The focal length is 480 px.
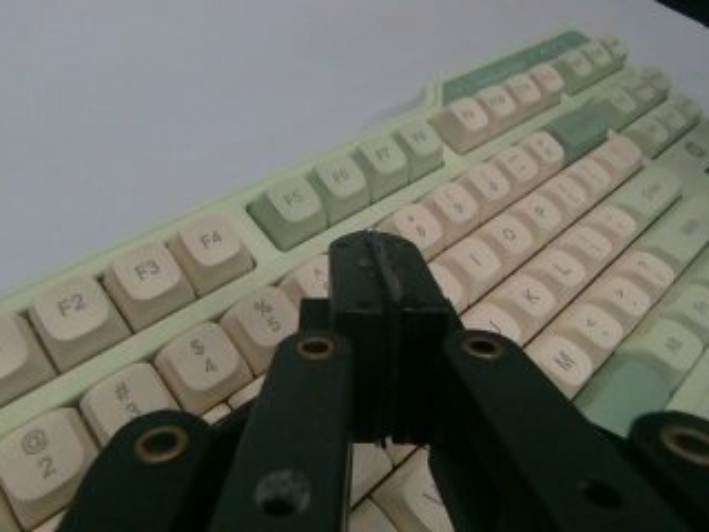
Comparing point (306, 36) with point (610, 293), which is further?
point (306, 36)

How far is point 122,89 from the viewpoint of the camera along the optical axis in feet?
0.704

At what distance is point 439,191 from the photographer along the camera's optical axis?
0.162m

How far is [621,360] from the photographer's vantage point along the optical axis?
14.7cm

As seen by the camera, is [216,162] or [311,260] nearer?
[311,260]

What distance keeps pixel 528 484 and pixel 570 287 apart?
0.384 ft

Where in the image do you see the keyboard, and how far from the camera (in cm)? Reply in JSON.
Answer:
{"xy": [515, 211], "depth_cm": 17.1}

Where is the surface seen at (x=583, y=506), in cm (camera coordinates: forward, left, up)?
(4.8, -2.2, -2.3)

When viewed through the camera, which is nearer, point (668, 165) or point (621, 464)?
point (621, 464)

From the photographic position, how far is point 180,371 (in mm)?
107

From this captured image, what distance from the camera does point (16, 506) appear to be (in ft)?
0.284

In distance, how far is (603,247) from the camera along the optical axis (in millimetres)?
170

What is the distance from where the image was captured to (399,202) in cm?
16.3

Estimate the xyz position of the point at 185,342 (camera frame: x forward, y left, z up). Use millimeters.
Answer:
(111, 40, -18)

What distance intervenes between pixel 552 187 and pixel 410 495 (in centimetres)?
12.5

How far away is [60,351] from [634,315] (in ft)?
0.528

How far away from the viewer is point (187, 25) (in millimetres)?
256

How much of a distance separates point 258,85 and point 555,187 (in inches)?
5.77
